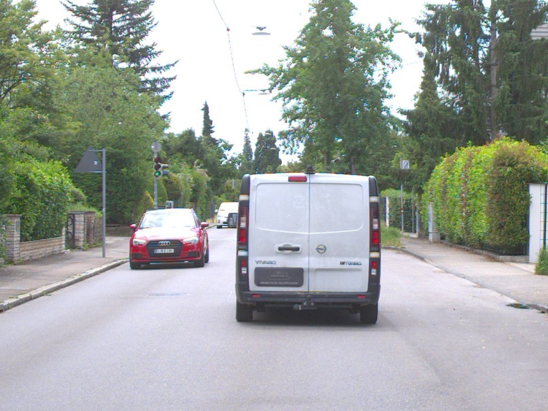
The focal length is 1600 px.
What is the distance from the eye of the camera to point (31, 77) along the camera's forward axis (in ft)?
181

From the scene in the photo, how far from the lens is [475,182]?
154ft

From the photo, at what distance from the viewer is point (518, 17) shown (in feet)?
205

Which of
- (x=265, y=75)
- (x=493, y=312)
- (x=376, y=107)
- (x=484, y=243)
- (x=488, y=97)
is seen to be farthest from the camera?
(x=265, y=75)

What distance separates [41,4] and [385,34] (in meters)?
17.5

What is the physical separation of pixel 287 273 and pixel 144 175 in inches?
1895

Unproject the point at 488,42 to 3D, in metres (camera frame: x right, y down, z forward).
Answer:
(8.47, -6.38, 62.80)

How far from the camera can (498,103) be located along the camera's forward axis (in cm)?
6296

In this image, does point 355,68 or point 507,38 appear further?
point 507,38

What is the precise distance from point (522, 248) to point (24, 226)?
14.6 metres

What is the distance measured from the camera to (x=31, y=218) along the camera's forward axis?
37.4 m

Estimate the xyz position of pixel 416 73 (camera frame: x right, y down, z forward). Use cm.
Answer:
(531, -487, 5930)

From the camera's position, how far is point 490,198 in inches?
1790

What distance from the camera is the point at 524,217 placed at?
137ft

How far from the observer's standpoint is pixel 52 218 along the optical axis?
38.9 m

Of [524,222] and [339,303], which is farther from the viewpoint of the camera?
[524,222]

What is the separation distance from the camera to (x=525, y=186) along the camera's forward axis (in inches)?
1643

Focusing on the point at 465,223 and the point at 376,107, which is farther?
the point at 376,107

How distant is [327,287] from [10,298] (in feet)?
25.8

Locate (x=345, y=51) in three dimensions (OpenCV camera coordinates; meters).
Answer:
(2.56, -5.48, 57.34)

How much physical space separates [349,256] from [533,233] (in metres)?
23.1

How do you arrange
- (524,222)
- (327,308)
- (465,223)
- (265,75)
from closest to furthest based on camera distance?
(327,308)
(524,222)
(465,223)
(265,75)

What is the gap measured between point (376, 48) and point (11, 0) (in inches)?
513
